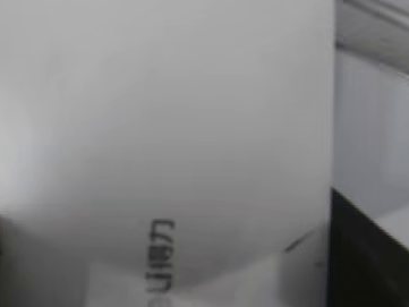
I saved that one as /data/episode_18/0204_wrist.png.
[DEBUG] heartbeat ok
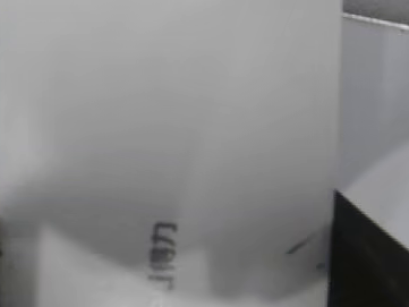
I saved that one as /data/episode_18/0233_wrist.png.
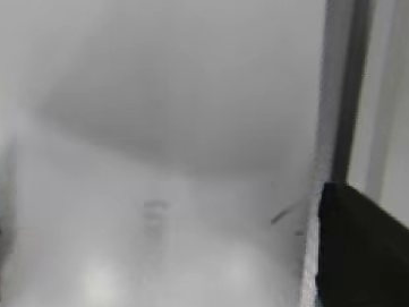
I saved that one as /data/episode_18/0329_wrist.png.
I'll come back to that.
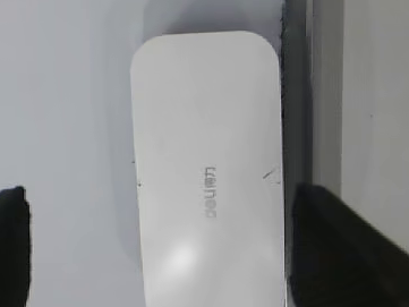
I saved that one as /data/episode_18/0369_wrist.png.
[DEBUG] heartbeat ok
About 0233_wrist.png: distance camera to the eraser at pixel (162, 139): 0.10 meters
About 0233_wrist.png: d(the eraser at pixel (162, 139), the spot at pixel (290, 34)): 0.03 meters
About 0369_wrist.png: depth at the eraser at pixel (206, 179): 0.24 meters
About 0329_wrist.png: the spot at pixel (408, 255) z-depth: 0.09 meters
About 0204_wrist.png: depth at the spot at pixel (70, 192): 0.10 meters
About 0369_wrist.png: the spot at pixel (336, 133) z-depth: 0.27 meters
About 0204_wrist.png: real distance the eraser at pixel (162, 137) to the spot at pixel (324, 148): 0.03 meters
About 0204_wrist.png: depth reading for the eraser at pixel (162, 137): 0.10 meters
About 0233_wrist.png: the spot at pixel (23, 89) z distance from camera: 0.09 meters
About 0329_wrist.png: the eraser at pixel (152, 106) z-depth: 0.10 meters
